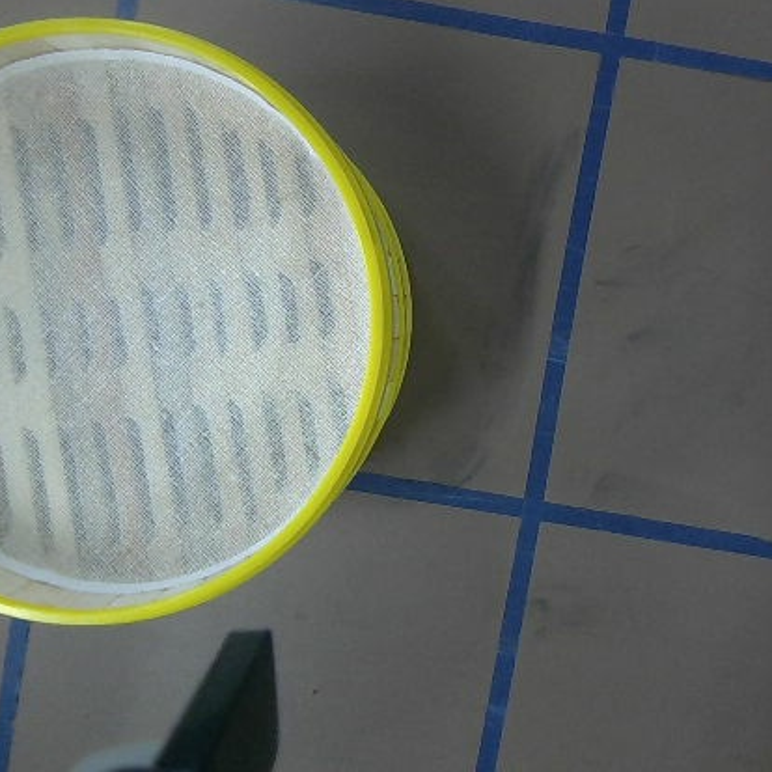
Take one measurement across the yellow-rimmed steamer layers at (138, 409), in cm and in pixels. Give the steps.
True size ≈ 21.6 cm
Edges: (138, 23), (138, 620)
Apparent size = 620 - 23 = 597 px
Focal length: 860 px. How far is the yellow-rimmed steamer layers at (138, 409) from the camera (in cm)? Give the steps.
Distance = focal length * true size / apparent size = 860 * 21.6 / 597 = 31.1 cm
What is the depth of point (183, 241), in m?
0.343
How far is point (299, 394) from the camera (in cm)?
34.2
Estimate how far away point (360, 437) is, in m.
0.310
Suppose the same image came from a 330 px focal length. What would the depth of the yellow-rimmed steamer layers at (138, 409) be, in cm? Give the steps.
Distance = focal length * true size / apparent size = 330 * 21.6 / 597 = 11.9 cm
